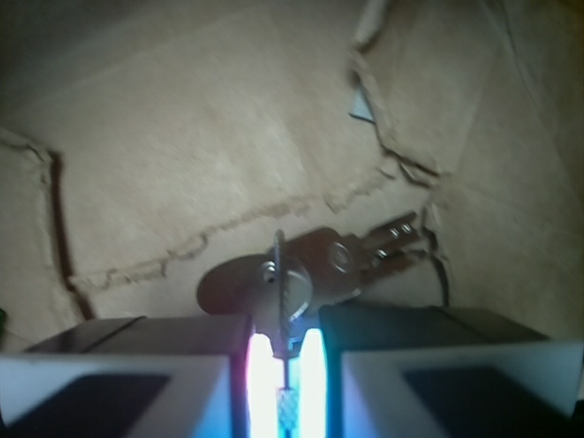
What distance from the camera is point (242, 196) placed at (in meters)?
0.093

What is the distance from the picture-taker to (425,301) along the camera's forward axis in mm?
96

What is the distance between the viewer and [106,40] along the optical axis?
0.289 feet

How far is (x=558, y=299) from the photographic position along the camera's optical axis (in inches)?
3.85

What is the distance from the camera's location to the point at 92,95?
0.290ft

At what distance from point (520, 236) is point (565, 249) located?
18mm

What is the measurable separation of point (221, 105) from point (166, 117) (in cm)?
1.7

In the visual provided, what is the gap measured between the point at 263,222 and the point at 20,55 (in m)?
0.091

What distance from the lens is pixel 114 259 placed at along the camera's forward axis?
0.086 meters

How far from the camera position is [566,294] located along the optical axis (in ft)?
0.322

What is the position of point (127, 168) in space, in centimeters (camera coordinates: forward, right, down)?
(8.9, -4.9, -1.5)

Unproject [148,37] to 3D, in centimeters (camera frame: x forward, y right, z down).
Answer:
(9.1, -4.4, -5.6)

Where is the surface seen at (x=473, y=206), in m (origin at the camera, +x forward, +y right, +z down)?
(0.098, 0.057, -0.004)

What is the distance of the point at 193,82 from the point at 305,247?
6.1cm

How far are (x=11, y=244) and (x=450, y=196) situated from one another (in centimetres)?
13.4

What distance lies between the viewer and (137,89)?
9.0cm

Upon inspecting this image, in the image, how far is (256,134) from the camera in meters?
0.095

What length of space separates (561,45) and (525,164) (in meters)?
0.041
